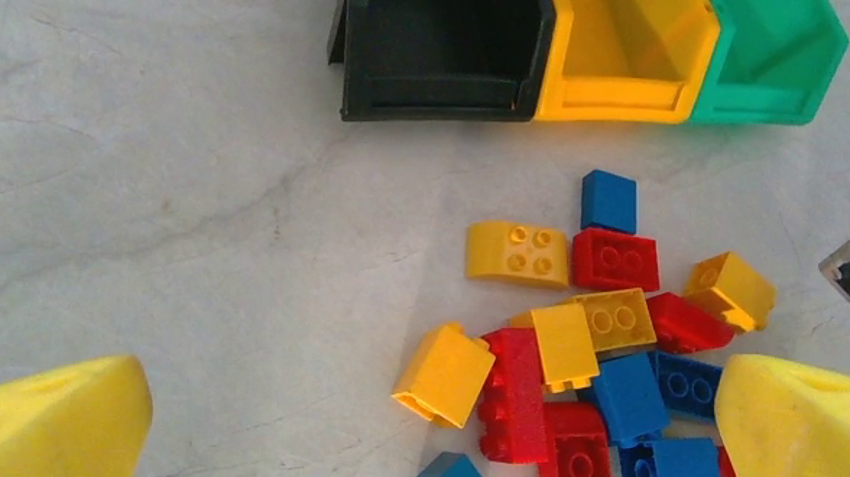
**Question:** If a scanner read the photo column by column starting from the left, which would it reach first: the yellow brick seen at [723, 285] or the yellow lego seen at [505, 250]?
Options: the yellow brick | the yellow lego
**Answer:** the yellow lego

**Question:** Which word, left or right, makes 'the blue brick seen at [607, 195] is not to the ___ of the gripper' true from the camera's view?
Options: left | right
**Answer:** left

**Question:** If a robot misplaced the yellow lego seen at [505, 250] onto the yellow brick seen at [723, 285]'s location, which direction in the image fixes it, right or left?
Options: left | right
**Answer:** left

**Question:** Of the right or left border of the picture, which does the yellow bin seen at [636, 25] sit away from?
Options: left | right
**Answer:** left

